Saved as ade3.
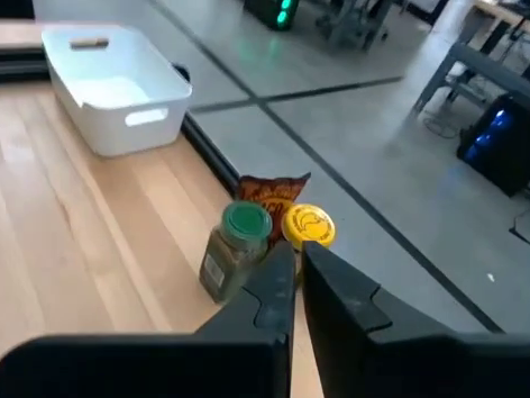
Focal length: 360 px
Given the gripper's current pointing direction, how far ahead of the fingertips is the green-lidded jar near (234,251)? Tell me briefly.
About 7.3 inches.
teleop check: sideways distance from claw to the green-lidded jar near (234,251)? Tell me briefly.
Probably 1.2 inches to the left.
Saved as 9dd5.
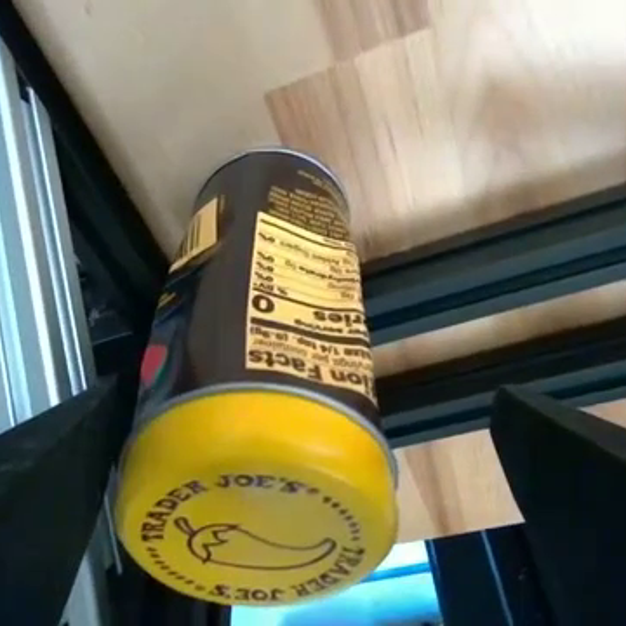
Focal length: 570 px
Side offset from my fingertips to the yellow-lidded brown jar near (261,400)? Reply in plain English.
0.4 inches to the left to line up with the yellow-lidded brown jar near (261,400).
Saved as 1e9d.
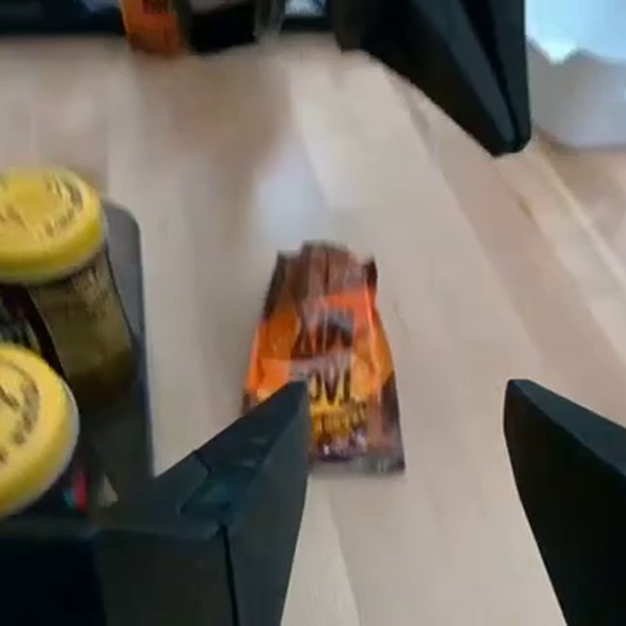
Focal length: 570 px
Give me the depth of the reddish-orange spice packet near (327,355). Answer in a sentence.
The camera is 11.1 inches from the reddish-orange spice packet near (327,355).
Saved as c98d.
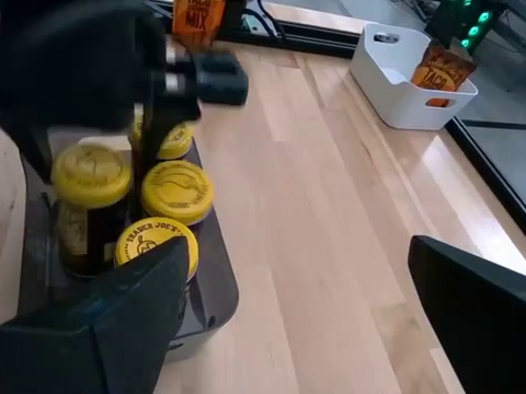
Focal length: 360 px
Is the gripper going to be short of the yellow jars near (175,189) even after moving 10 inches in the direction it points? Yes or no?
no
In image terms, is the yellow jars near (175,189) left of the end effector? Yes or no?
yes
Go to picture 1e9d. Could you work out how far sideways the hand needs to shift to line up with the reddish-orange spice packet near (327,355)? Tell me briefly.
Approximately 0.9 inches to the left.
